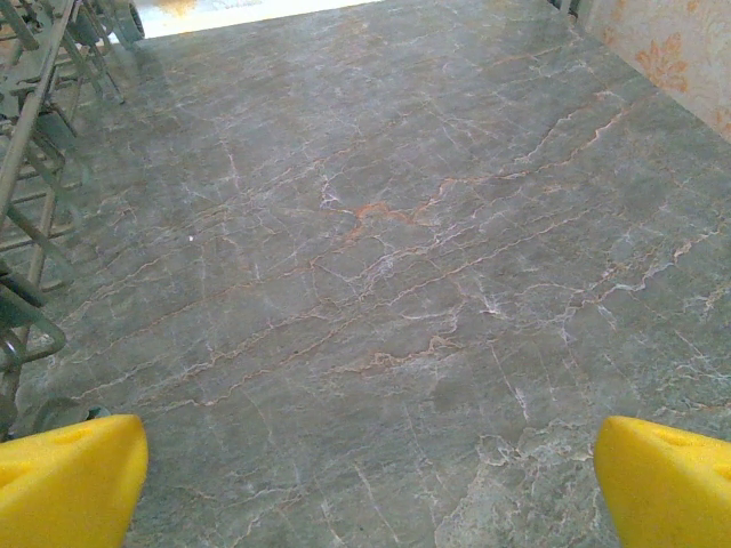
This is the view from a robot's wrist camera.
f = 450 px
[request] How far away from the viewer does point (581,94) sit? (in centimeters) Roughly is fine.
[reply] Depth: 28 cm.
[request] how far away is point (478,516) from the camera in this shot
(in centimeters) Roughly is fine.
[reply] I'd say 14 cm.
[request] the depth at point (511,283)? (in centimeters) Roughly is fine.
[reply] Roughly 19 cm from the viewpoint.
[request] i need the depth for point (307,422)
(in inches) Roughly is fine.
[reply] Roughly 6 in.
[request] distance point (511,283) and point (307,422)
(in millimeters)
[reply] About 103 mm.
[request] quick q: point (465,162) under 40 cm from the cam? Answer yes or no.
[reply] Yes
